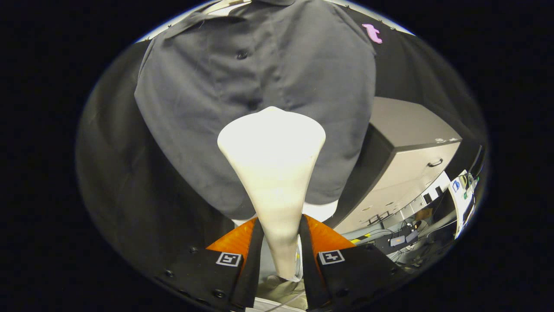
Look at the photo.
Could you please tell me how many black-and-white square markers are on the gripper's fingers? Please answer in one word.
Two

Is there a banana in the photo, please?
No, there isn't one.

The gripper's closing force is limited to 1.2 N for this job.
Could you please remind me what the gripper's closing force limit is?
The closing force is limited to 1.2 N for this job.

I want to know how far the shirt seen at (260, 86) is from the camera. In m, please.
0.177 m

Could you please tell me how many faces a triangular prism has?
A triangular prism has five faces.

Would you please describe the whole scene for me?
A wide-angle fisheye view shows a dark grey buttoned garment in front of the camera, with a pale object that widens towards the top between black and orange gripper fingers. To the right there is a light-coloured cabinet or drawer unit with a handle, and a cluttered area lies beyond it. The edges of the picture are black.

